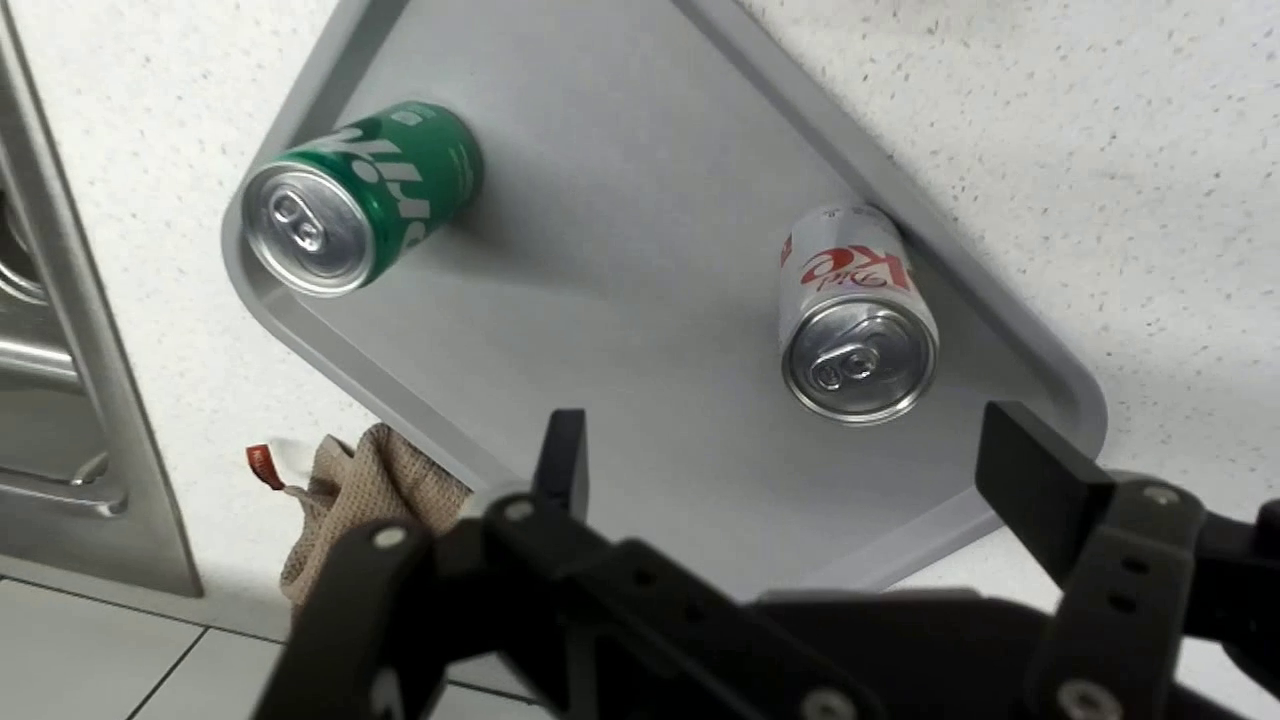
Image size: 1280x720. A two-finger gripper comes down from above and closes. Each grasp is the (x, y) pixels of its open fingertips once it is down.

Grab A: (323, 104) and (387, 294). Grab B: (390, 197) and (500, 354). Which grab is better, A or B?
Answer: A

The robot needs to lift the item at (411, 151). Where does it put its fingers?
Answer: [[289, 119], [404, 290]]

